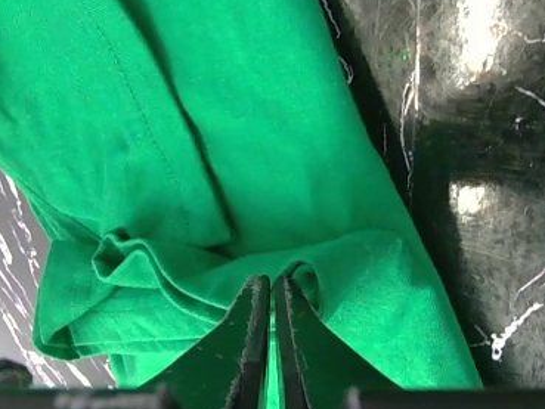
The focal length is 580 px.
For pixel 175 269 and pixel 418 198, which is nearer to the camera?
pixel 418 198

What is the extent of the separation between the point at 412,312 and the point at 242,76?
0.263 ft

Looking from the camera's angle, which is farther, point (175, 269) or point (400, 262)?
point (175, 269)

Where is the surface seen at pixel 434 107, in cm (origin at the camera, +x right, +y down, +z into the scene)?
(3.8, -2.3, 13.6)

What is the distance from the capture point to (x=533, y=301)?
147 millimetres

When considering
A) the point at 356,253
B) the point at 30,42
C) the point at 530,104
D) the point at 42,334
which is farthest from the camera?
the point at 42,334

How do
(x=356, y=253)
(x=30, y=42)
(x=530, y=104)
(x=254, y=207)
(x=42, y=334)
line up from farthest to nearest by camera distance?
(x=42, y=334) → (x=30, y=42) → (x=254, y=207) → (x=356, y=253) → (x=530, y=104)

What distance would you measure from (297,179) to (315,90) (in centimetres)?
3.0

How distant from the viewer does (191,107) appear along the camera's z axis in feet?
0.586

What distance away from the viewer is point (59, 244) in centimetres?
24.8

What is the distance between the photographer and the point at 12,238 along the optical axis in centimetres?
37.3

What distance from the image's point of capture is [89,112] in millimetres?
211

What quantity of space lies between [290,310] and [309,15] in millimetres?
71

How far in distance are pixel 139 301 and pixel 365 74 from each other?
136 millimetres

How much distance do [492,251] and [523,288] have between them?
0.012 meters

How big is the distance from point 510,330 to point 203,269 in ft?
0.318

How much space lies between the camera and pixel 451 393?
34 millimetres

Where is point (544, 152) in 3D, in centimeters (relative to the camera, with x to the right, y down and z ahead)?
(5.9, -1.1, 12.5)

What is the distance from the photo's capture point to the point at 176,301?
191mm

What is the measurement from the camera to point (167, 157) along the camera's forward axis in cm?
19.5

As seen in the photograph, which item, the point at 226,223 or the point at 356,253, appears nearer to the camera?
the point at 356,253

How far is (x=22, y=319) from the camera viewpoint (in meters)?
0.459

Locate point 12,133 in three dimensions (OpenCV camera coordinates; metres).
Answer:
(-0.109, -0.030, 0.244)
